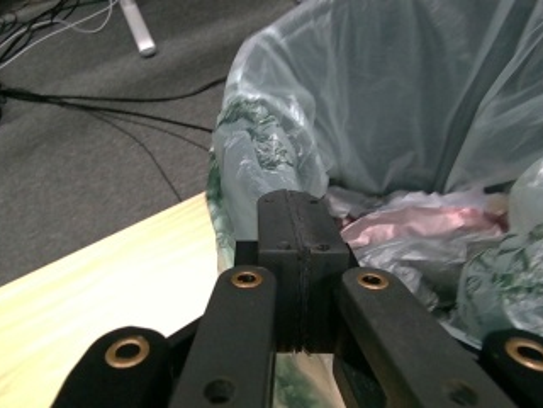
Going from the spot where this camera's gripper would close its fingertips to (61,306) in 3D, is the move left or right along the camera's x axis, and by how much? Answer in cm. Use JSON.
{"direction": "left", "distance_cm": 23.4}

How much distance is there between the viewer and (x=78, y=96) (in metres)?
1.40

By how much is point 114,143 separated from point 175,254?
1012mm

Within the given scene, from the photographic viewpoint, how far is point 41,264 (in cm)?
106.8

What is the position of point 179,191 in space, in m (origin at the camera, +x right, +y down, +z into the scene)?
(-0.301, -0.041, 1.185)

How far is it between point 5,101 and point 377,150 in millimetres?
1620

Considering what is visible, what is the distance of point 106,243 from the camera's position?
0.43m

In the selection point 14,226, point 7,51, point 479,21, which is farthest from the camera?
point 7,51

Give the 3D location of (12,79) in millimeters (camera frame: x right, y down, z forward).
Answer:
(-1060, -511, 1451)

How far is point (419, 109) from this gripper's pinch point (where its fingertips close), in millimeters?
203

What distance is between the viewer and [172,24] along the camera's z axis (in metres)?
1.60

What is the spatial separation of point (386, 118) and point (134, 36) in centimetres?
155.0

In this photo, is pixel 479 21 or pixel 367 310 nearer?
pixel 367 310

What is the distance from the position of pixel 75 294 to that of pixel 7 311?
0.248ft

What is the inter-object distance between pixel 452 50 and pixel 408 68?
0.092 ft

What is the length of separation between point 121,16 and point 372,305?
6.295 feet

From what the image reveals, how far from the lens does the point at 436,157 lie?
29.3cm

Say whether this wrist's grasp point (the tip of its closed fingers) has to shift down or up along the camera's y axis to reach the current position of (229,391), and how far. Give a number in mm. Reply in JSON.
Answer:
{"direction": "down", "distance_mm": 18}

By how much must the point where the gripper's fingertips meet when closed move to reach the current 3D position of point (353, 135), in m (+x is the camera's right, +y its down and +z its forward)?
(0.056, -0.058, 0.161)

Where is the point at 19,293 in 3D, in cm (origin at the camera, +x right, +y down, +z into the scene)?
(-28.4, 10.0, 40.0)

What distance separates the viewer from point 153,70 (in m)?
1.46

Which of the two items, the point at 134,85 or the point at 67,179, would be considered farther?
the point at 134,85

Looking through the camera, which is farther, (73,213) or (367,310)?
(73,213)

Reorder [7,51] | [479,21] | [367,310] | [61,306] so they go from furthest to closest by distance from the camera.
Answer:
[7,51], [61,306], [479,21], [367,310]

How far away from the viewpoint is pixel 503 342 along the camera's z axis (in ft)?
0.20

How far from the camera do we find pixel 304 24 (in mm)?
215

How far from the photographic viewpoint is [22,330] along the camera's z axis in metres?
0.38
